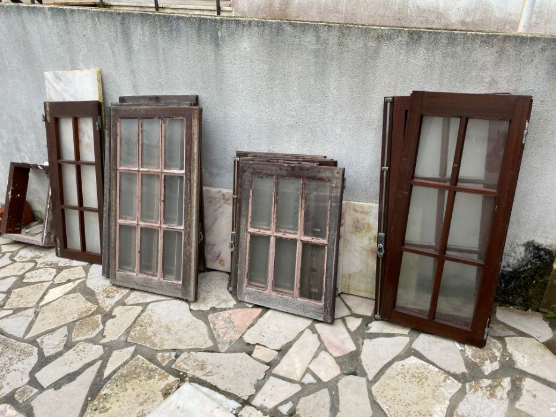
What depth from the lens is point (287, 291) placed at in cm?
295

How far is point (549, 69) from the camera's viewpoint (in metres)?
2.46

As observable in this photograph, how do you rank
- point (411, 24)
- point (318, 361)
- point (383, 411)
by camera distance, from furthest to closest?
point (411, 24) → point (318, 361) → point (383, 411)

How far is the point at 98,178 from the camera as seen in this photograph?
139 inches

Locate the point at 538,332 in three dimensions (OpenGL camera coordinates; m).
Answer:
(2.17, -1.03, -2.70)

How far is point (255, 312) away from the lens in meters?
2.96

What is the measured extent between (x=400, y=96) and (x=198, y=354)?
256cm

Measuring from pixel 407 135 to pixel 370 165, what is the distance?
1.74 ft

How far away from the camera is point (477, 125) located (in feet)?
7.77

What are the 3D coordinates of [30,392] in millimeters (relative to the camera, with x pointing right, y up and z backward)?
(-1637, -1218, -2139)

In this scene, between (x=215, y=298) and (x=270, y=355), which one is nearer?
(x=270, y=355)

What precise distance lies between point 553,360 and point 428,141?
1883 millimetres

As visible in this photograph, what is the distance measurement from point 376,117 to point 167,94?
6.99 ft

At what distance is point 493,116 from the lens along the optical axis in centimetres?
225

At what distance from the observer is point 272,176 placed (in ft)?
9.39

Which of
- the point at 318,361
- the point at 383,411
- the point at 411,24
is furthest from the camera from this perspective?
the point at 411,24

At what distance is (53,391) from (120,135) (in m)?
2.19

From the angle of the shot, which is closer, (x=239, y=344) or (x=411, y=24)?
(x=239, y=344)

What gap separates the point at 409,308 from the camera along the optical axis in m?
2.77

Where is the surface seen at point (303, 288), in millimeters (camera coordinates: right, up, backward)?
(227, -705, -2871)

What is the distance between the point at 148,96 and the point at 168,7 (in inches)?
50.1

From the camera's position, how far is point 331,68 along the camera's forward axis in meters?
2.86

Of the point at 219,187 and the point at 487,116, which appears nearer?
the point at 487,116
